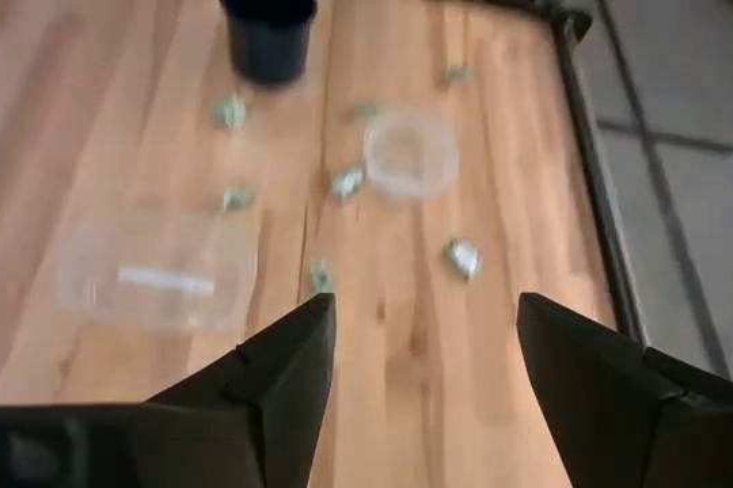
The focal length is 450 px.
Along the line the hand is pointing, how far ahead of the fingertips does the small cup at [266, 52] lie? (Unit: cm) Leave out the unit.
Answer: 41.6
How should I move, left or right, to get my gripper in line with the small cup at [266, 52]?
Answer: left
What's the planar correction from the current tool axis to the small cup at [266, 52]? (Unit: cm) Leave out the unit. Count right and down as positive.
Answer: [-14.8, -7.9]
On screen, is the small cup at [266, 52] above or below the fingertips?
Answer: above
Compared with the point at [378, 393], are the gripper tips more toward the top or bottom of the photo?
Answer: top
